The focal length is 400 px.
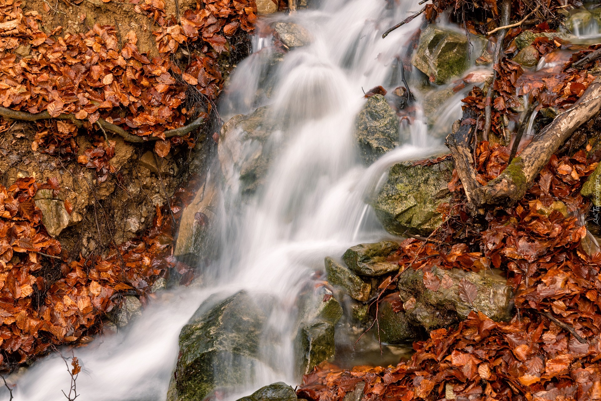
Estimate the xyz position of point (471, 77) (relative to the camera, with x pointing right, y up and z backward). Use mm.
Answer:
(1993, 1434, -4637)

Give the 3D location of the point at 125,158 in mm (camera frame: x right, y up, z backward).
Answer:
(-2192, 523, -4973)

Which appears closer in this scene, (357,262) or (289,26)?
(357,262)

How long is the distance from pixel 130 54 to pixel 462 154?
13.2ft

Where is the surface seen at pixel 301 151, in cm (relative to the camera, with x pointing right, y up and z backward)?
(2, 63, -504)

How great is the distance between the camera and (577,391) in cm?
219

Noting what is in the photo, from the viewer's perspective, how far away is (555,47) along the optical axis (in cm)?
393

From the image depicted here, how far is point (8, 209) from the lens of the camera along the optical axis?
4.05 meters

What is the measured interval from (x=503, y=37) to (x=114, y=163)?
4604 millimetres

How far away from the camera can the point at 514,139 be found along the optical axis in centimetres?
348

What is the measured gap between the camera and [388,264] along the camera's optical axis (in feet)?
11.8

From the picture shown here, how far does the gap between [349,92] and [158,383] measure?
4.15 metres

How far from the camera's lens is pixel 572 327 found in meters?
2.46

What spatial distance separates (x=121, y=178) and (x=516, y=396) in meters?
4.67

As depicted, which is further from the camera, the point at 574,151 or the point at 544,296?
the point at 574,151

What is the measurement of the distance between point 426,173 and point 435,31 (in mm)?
2093

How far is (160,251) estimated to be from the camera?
17.2 feet

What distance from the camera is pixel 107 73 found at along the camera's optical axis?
4641mm

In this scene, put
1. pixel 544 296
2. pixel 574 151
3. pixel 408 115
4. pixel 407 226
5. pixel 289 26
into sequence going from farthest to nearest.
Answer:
pixel 289 26, pixel 408 115, pixel 407 226, pixel 574 151, pixel 544 296

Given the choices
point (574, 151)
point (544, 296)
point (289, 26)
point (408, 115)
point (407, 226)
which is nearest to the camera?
point (544, 296)

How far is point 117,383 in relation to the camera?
383 centimetres

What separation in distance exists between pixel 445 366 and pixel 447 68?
3.56 metres

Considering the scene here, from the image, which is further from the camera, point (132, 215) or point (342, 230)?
point (132, 215)
